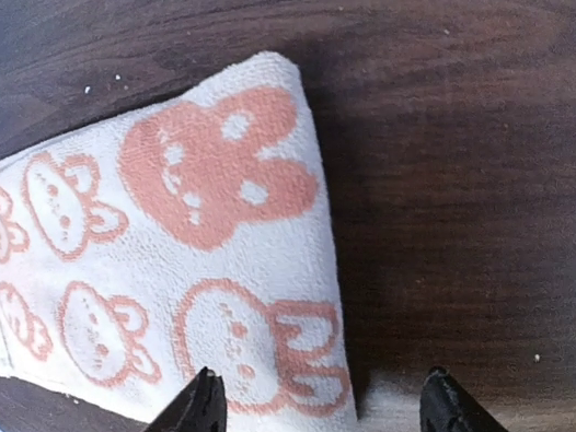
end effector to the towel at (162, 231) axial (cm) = 4.0
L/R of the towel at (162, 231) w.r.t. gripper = left
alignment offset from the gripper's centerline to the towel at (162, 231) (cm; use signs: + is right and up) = (-5.3, 2.7)
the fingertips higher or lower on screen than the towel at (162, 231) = lower
